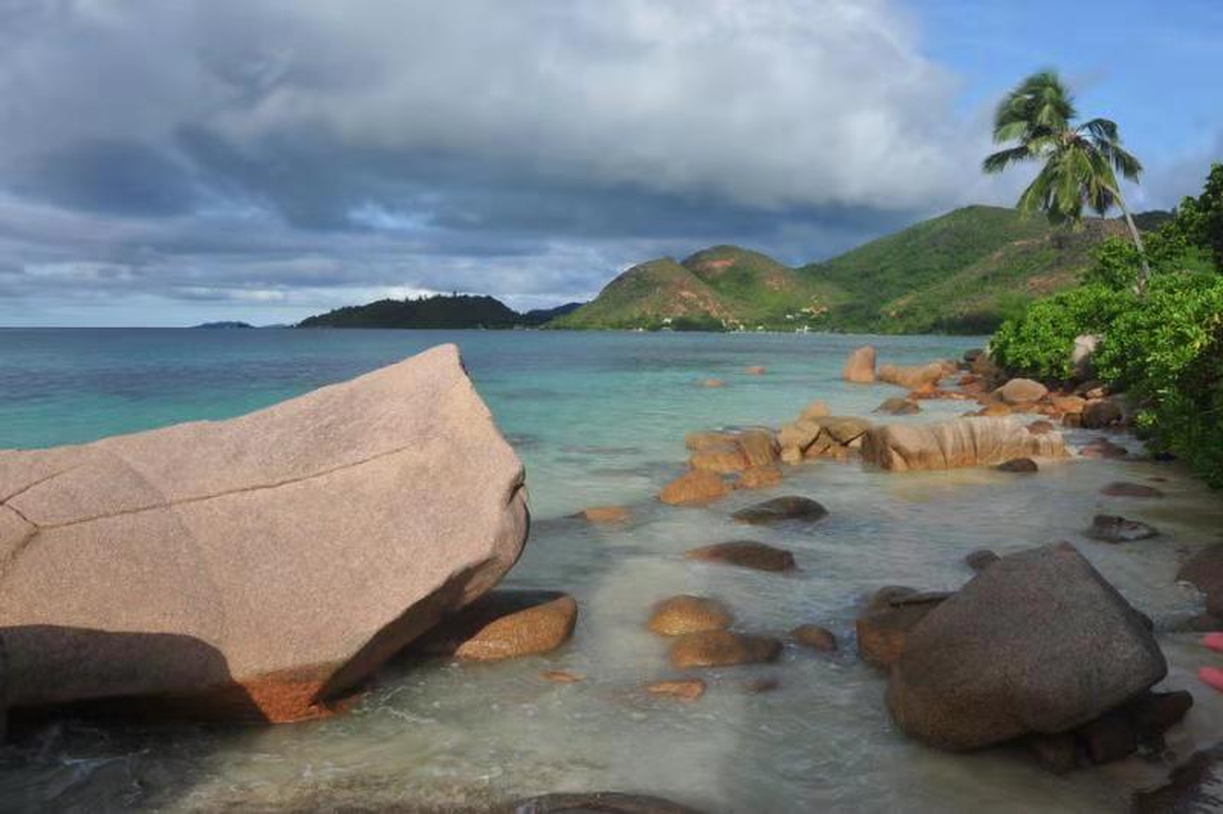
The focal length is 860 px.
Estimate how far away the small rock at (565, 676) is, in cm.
723.0
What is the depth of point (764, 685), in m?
7.01
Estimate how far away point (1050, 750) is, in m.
5.54
